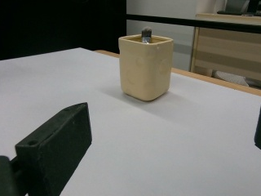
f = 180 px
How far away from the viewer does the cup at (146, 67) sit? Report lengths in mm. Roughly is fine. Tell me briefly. From the lens, the cup at (146, 67) is about 297 mm away.
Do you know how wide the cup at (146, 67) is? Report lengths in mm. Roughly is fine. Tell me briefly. For the cup at (146, 67), the width is 98 mm.
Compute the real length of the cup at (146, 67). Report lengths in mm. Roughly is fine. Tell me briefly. The estimated length of the cup at (146, 67) is 146 mm.
